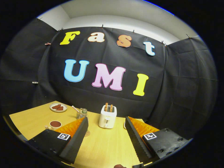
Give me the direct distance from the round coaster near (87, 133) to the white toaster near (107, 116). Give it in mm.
205 mm
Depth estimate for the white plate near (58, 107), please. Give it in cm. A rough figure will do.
63 cm
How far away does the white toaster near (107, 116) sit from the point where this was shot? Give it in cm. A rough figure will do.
50 cm
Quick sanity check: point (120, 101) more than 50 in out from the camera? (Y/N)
N
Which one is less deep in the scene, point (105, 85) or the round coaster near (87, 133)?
the round coaster near (87, 133)
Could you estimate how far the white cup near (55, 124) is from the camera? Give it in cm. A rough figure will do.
30 cm
